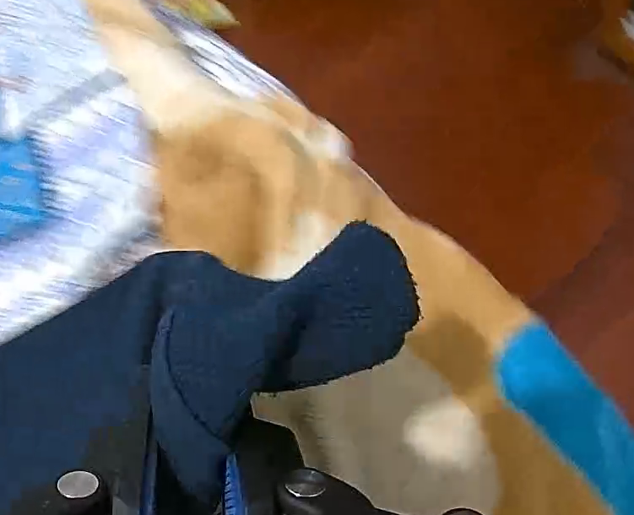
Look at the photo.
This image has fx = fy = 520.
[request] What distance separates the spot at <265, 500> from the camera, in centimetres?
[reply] 7.8 centimetres.
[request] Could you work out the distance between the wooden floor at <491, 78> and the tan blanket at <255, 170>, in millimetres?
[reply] 855 millimetres.
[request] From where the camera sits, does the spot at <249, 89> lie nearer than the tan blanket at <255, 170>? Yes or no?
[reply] No.
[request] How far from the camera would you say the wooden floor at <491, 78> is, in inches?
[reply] 37.8 inches.
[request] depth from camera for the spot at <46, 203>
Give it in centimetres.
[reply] 34.1 centimetres.
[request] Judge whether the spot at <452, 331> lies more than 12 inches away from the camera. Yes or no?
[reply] No.
